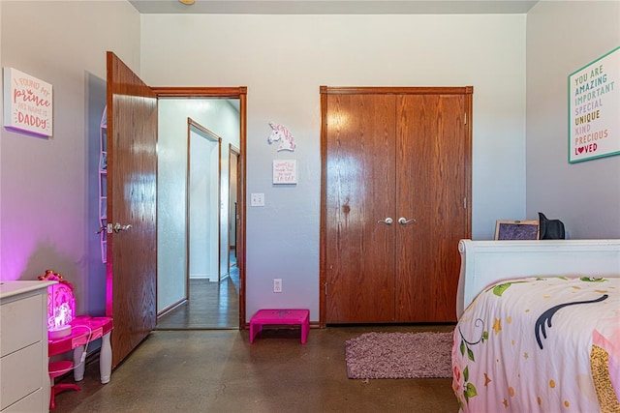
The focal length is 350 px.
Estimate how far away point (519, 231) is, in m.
2.639
